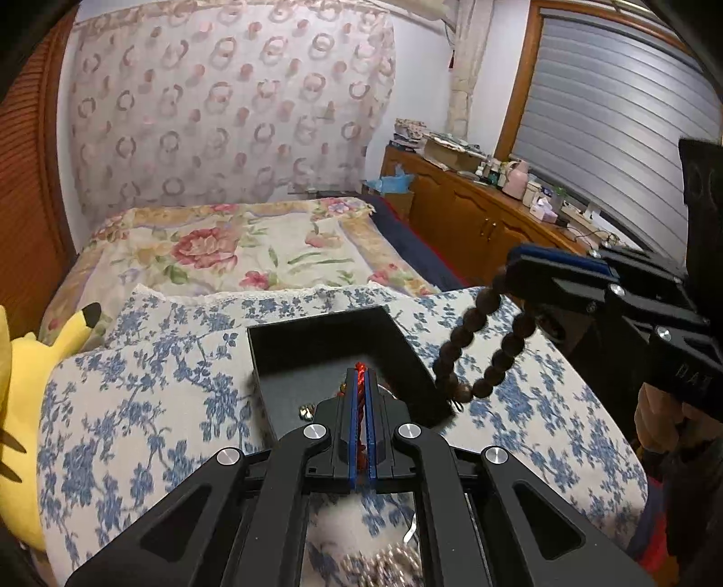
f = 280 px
Prompt: Need the closer of point column 293, row 411 and point column 196, row 139 to the camera. Answer in a sentence.
Response: In the depth comparison of point column 293, row 411 and point column 196, row 139, the closer one is point column 293, row 411.

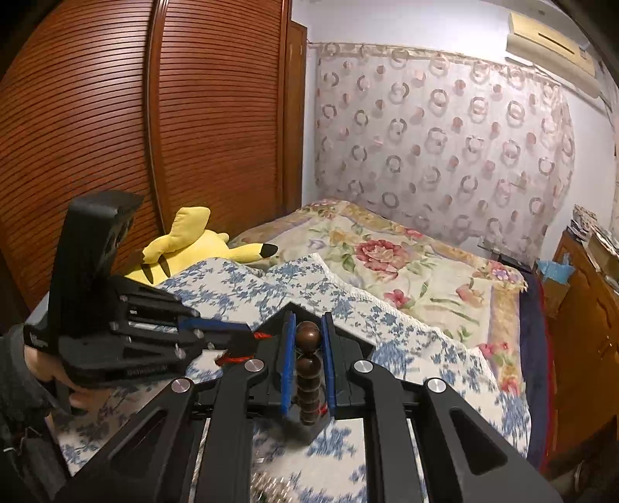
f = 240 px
Prompt: Need the closer of point column 456, row 128 and point column 361, row 401 to the camera. Answer in a sentence.
Response: In the depth comparison of point column 456, row 128 and point column 361, row 401, the closer one is point column 361, row 401.

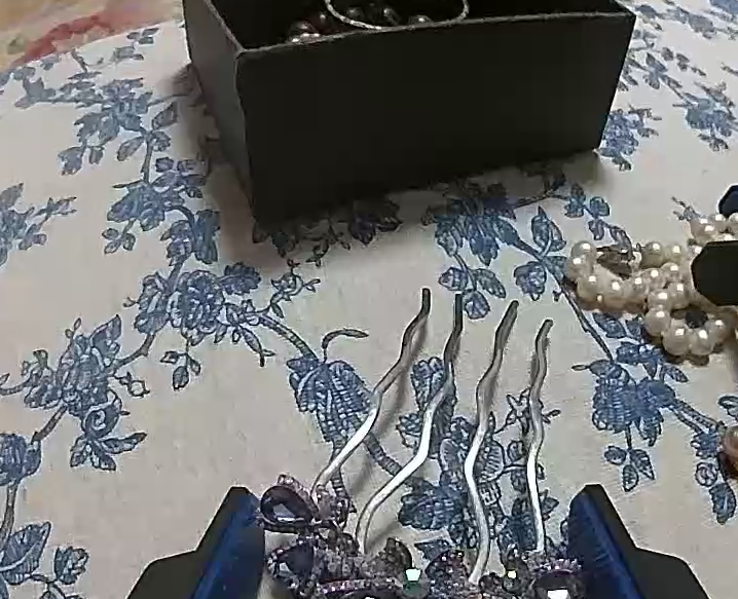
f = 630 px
Prompt: Need the closer of point column 199, row 122 and point column 103, row 392 to the camera. Answer in a sentence.
Response: In the depth comparison of point column 199, row 122 and point column 103, row 392, the closer one is point column 103, row 392.

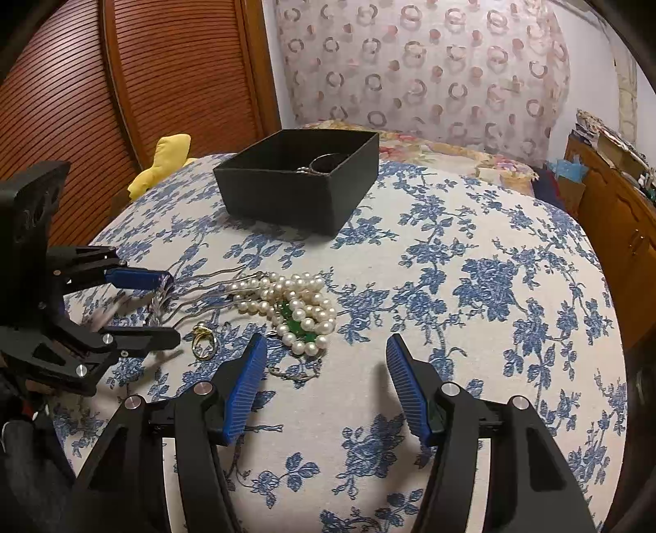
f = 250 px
Prompt: Need the closer of point column 268, row 189 and point column 370, row 102 to the camera. Answer in a sentence.
Response: In the depth comparison of point column 268, row 189 and point column 370, row 102, the closer one is point column 268, row 189.

